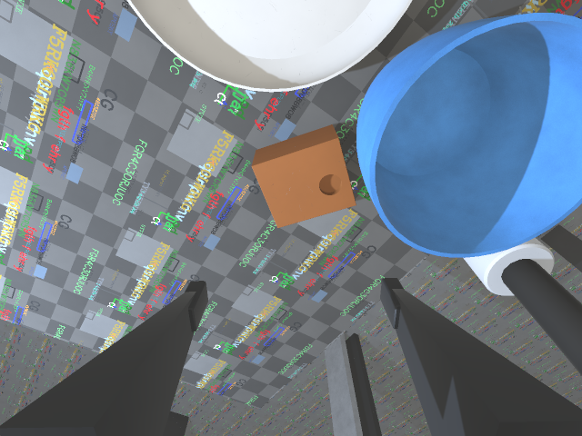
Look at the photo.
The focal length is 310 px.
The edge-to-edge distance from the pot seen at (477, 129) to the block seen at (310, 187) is 1.3 centimetres.
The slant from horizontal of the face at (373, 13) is 25°.
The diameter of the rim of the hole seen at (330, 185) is 2.3 centimetres.
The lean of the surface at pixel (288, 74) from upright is 57°.
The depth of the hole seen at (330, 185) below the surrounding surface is 0.7 centimetres.
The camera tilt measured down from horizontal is 60°.
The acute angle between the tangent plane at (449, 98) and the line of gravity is 90°.
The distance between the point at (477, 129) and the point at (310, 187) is 19.5 centimetres.
